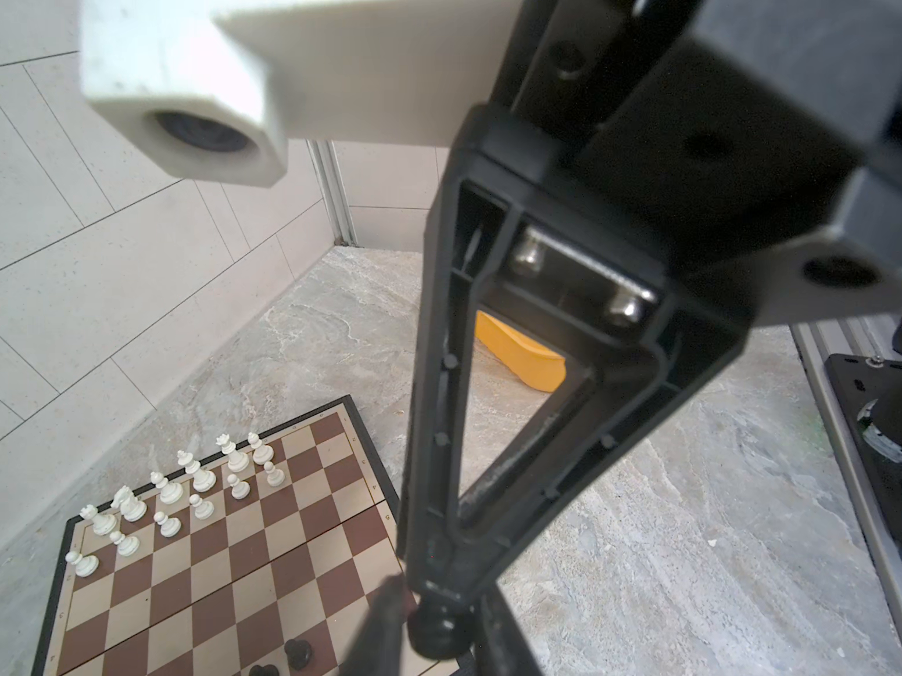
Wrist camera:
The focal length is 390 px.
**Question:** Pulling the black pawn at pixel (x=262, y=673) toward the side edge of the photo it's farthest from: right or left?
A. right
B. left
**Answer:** A.

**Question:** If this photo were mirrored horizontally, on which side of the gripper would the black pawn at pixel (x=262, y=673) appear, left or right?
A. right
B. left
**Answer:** A.

